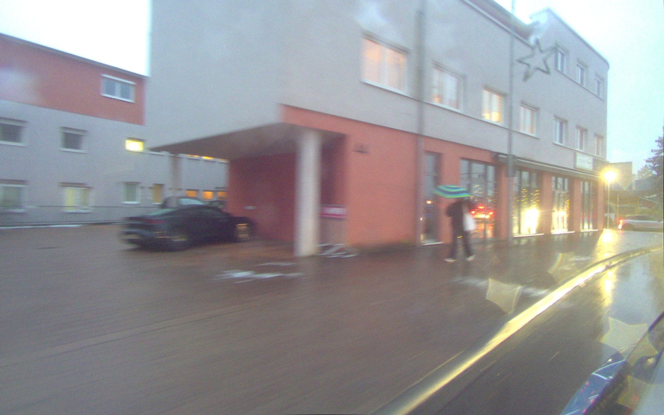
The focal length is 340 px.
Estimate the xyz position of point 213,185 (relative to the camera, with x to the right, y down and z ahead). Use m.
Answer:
(-9.59, -1.44, 28.83)

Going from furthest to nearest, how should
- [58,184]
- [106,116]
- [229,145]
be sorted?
[106,116]
[58,184]
[229,145]

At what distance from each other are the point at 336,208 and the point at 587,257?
7019 millimetres

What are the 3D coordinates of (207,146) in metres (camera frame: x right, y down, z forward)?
(-3.92, -1.80, 11.21)

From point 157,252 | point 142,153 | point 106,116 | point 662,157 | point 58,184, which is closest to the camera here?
point 157,252

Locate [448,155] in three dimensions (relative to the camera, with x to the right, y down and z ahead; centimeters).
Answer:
(403, -155, 1142)

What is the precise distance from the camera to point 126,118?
23.5 m

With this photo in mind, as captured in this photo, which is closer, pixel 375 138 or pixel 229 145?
pixel 375 138

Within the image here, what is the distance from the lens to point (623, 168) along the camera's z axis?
191 ft

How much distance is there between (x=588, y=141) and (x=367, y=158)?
17419 millimetres

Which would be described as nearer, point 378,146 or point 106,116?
point 378,146

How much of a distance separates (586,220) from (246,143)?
65.2 ft

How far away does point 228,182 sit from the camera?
14.3 meters

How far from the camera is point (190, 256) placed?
8.51 metres

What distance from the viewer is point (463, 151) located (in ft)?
39.1

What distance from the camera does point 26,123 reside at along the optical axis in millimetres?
19654

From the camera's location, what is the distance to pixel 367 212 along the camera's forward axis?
9.20 m

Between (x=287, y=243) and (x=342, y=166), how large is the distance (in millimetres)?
3138

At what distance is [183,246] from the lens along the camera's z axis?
9.47 metres

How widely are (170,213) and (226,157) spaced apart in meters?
5.11

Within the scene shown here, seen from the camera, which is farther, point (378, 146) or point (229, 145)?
point (229, 145)

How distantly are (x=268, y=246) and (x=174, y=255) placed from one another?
2.57 metres

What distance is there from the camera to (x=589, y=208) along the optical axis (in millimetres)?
19817
